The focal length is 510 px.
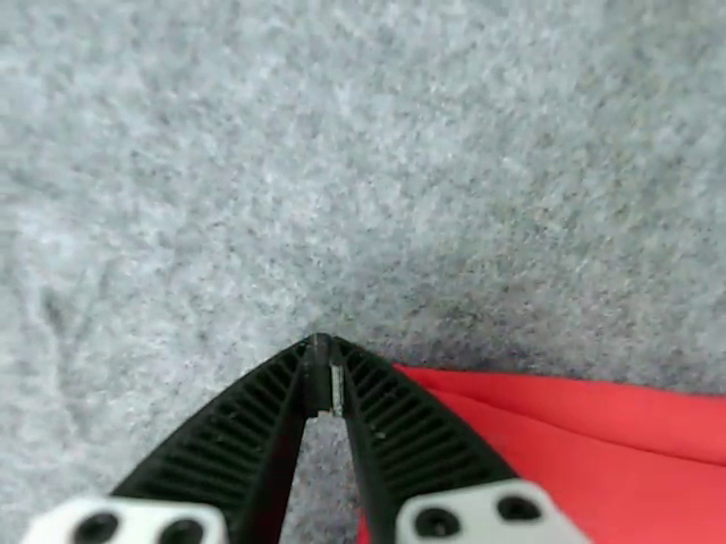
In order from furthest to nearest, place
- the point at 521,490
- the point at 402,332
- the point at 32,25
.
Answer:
the point at 402,332, the point at 32,25, the point at 521,490

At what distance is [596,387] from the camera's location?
12.5 cm

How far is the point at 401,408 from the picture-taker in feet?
0.303

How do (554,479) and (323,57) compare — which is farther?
(554,479)

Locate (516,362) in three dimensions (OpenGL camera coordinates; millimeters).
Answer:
(40, -23, -125)

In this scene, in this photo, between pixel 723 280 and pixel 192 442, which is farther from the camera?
pixel 723 280

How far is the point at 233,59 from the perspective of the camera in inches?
3.90

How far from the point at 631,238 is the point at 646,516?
0.070 meters

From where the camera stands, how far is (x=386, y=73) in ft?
0.336

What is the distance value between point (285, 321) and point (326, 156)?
0.038m

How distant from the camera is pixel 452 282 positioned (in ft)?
0.384

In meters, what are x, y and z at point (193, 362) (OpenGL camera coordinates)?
(-0.035, -0.022, -0.117)

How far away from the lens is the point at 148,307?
0.112 m

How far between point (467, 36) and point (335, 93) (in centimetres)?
2.8

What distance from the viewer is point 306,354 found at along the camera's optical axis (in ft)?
0.362

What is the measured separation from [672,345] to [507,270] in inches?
1.89

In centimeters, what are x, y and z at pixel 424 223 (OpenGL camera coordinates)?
(1.6, 0.9, -11.2)

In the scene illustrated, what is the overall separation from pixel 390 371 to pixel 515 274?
0.125ft

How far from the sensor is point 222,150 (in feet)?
0.341

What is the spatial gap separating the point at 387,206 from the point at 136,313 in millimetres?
59

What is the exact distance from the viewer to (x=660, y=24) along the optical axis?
10.4 cm

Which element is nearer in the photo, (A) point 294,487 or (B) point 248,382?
(B) point 248,382

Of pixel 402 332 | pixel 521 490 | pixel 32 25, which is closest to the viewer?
pixel 521 490
